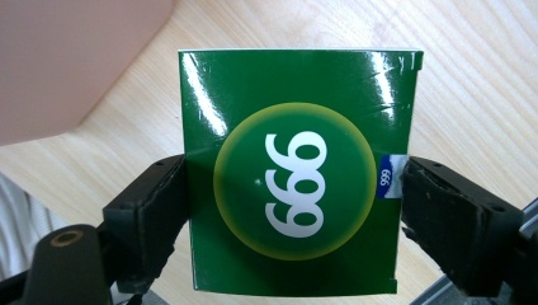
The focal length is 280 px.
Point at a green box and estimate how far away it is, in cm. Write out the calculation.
Pixel: (295, 95)
Edges: (188, 173), (397, 173)
Size in pixels = 397 - 188 = 209 px
True size ≈ 6.8 cm
Distance = focal length × true size / size in pixels = 280 × 6.8 / 209 = 9.1 cm
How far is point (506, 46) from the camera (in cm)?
20.8
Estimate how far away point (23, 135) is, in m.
0.17
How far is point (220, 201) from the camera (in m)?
0.09
